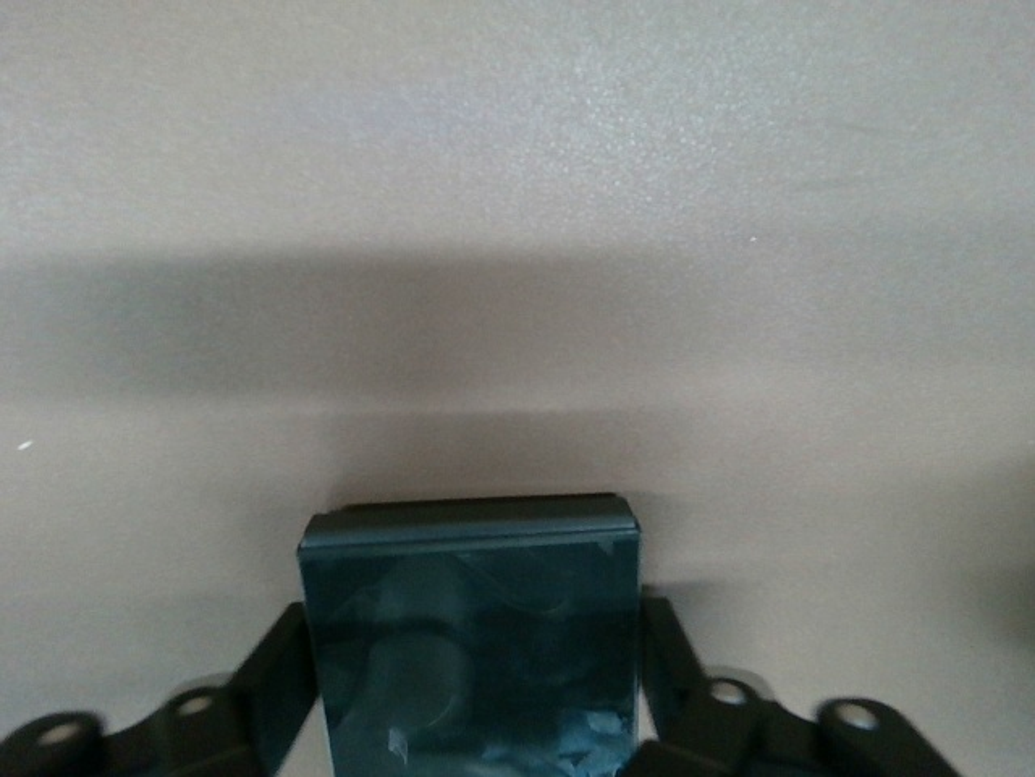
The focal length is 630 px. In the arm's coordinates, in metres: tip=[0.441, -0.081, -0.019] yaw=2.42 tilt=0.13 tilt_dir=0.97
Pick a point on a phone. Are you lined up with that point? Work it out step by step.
Phone: pixel (469, 625)
Spot straight below the gripper: (480, 619)
Gap right in the picture: about 0.000 m
Gap up in the picture: about 0.021 m
Picture right, in the arm's axes = (cos(yaw), sin(yaw)) = (cos(2.42), sin(2.42)) = (-0.751, 0.661)
Picture up, in the arm's axes = (-sin(yaw), cos(yaw)) = (-0.661, -0.751)
Move = gap right * picture right + gap up * picture up = 0.000 * (-0.751, 0.661) + 0.021 * (-0.661, -0.751) = (-0.014, -0.016) m
Goal = tip + move = (0.441, -0.081) + (-0.014, -0.016) = (0.427, -0.097) m
Length of the move = sqrt((-0.014)^2 + (-0.016)^2) = 0.021 m
Lined up (within 0.02 m)? 0.021 >= 0.02, so no
